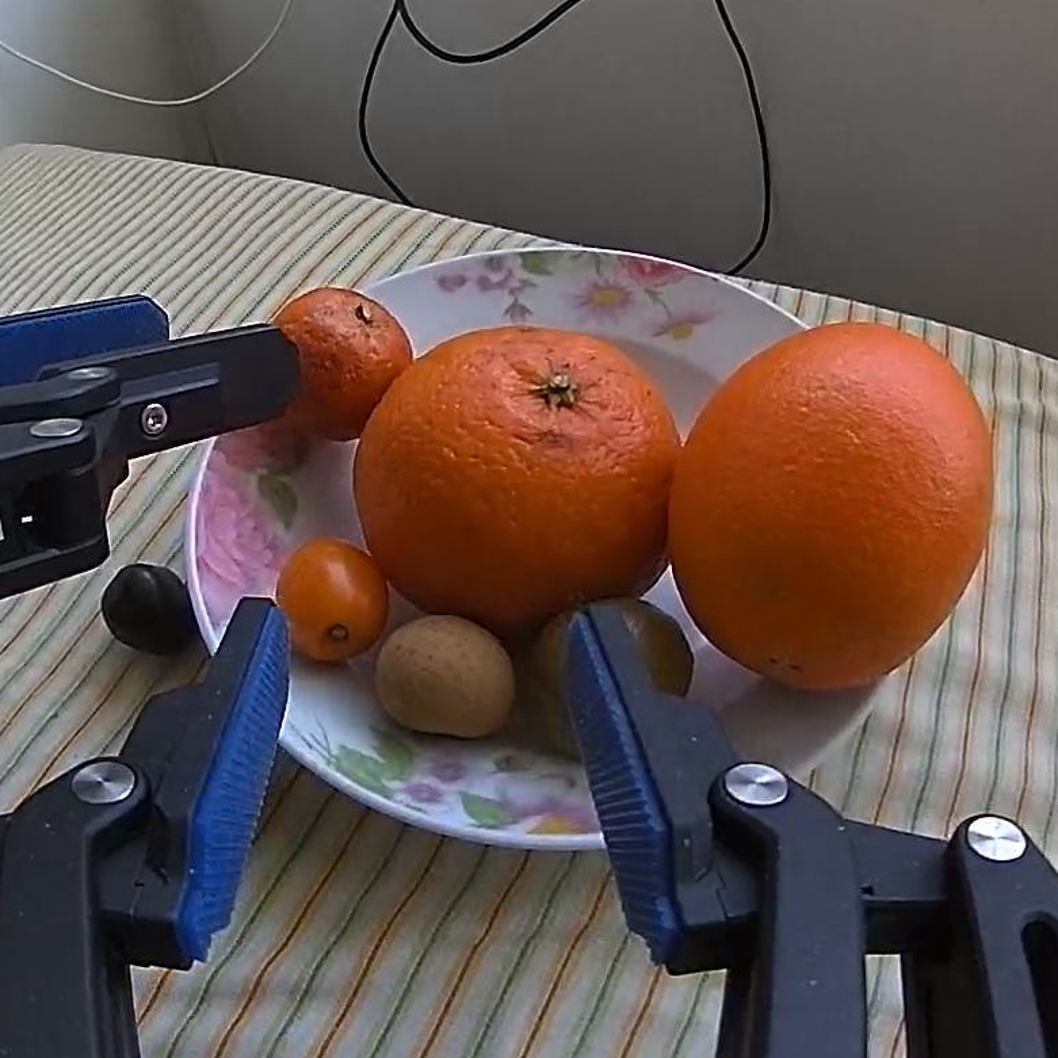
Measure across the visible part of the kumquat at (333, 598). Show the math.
True size: about 2.6 cm
Endpoints: (314, 540), (354, 659)
Apparent size = sqrt((354 - 314)^2 + (659 - 540)^2) = 126 px
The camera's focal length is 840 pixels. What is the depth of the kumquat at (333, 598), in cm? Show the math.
Distance = focal length * true size / apparent size = 840 * 2.6 / 126 = 17.3 cm
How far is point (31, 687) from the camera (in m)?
0.19
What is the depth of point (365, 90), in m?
0.52
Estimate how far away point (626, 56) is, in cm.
42.2
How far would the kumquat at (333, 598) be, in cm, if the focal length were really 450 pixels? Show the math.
Distance = focal length * true size / apparent size = 450 * 2.6 / 126 = 9.3 cm
